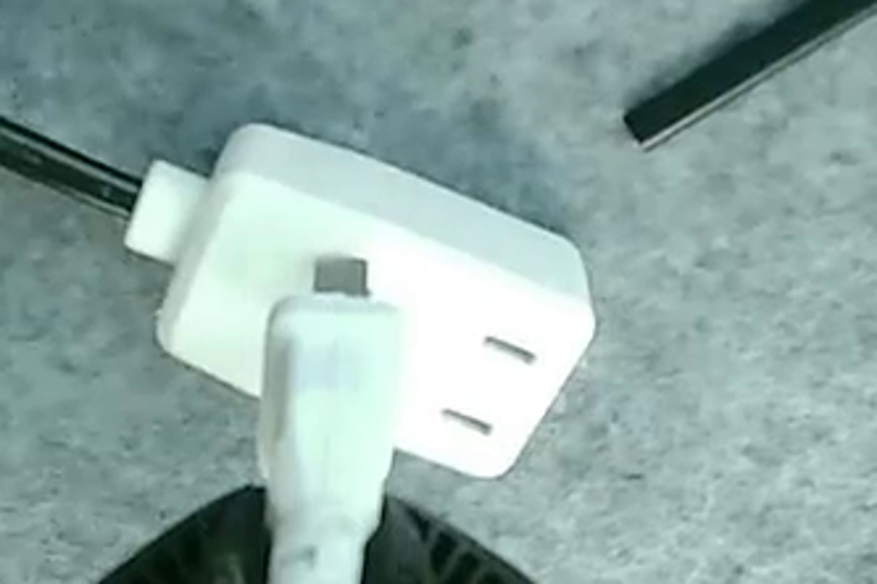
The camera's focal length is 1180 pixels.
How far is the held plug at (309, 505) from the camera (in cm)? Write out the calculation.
Real size ≈ 1.1 cm
Endpoints: (267, 501), (380, 513)
Size in the image = √((380 - 267)² + (513 - 501)²) = 114 px
Distance from the camera = focal length × real size / size in the image = 1180 × 1.1 / 114 = 11.4 cm
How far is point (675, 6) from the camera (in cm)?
13.9
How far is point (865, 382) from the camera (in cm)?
16.7
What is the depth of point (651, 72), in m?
0.143
